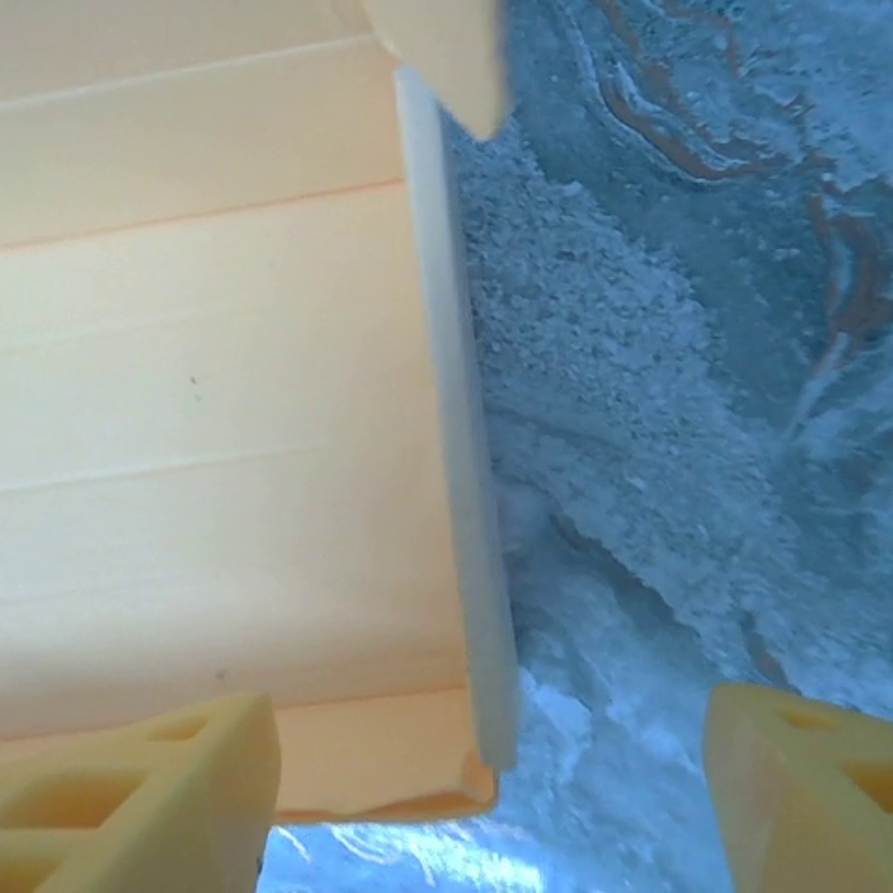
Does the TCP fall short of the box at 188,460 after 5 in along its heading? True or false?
false
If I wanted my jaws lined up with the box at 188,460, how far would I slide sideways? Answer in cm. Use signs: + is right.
-6.0
